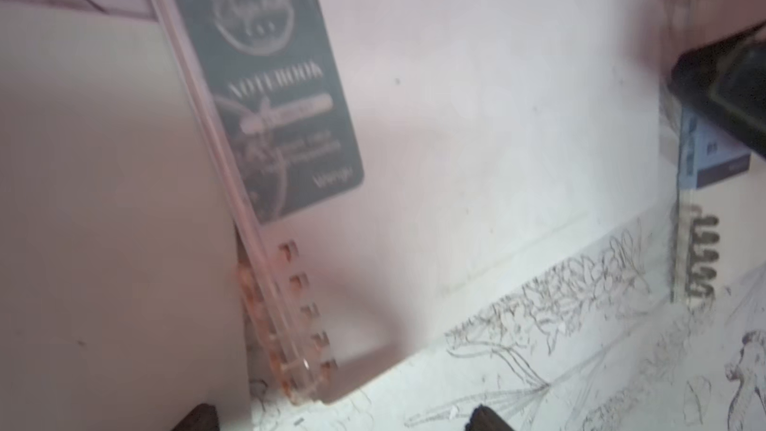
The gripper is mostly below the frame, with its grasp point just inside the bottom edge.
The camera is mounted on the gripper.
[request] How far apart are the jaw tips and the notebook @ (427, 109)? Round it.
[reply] around 4 inches
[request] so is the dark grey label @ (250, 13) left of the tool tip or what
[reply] yes
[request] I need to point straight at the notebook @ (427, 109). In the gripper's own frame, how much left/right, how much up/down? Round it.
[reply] 1 inch right and 3 inches up
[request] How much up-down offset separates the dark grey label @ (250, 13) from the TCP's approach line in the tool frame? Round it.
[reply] 4 inches up
